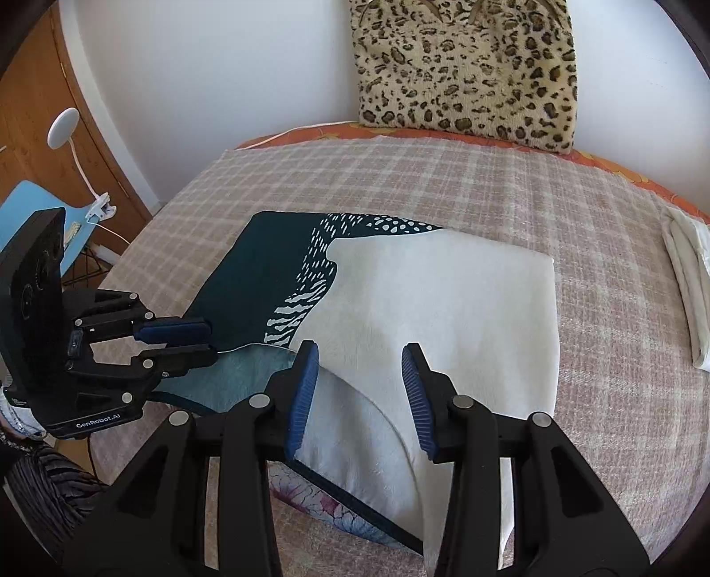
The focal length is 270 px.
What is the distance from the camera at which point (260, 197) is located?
0.354 metres

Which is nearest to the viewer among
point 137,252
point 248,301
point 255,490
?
point 255,490

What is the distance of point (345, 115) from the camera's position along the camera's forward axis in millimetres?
510

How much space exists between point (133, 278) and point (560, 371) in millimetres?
532

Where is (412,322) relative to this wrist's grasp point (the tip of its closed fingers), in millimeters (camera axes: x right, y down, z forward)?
(34, -9, 47)

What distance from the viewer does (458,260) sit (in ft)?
0.677

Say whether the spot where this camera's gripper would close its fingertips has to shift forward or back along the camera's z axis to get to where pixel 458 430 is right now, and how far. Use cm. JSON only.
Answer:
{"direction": "back", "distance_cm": 5.9}

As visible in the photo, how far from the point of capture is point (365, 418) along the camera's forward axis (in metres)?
0.141

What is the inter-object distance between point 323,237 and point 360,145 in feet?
0.716

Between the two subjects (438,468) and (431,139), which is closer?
(438,468)

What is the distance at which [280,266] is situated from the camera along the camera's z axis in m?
0.232

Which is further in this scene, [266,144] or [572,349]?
[266,144]

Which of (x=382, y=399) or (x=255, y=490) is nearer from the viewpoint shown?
(x=255, y=490)

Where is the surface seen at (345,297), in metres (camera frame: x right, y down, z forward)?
(-0.008, 0.011, 0.196)

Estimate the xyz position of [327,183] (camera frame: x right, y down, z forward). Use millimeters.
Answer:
(-38, -122, 328)

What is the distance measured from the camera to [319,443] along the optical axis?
135 mm

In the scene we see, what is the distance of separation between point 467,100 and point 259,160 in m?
0.370

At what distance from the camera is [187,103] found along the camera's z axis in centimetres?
64.6

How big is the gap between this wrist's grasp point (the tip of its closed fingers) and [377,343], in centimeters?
4.2

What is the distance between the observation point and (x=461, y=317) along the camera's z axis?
0.580 ft

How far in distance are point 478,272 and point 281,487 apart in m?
0.205

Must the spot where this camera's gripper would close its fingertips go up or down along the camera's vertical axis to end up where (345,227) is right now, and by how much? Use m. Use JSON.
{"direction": "up", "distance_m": 0.084}

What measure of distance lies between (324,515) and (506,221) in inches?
10.71

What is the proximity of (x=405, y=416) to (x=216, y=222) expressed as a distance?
34.9 cm

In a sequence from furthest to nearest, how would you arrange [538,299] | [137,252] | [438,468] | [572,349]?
[137,252], [538,299], [572,349], [438,468]

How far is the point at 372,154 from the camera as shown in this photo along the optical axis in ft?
1.155

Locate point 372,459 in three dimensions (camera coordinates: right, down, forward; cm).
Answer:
(0.8, 9.8, 12.8)
